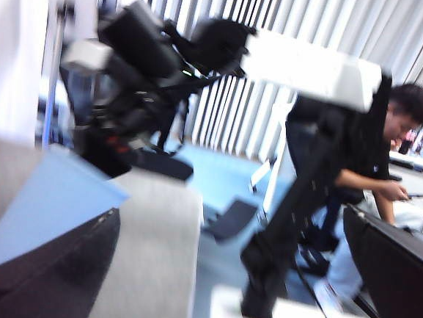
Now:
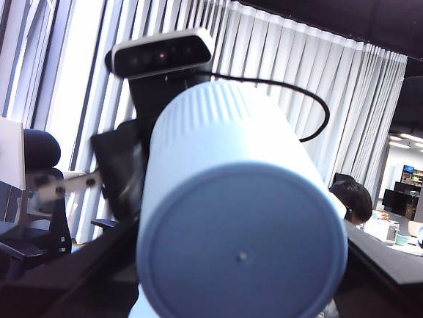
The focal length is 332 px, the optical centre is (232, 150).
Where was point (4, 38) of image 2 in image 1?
out of view
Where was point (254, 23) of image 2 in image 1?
out of view
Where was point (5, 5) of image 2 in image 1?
out of view
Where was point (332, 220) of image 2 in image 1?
moved
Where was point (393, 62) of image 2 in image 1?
out of view
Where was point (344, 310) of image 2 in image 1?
on the gripper
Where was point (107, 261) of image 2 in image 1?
on the gripper
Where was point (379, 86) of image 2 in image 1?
out of view
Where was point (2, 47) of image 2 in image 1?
out of view
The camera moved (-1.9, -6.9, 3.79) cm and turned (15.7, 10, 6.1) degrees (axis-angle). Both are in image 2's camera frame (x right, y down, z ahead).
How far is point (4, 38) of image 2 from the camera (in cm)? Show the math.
Match in image 1: out of view, so can't triangulate
Depth by eye ≈ 210.6 cm
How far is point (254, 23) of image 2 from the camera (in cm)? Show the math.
Match in image 1: out of view, so can't triangulate
Depth by eye ≈ 319.9 cm
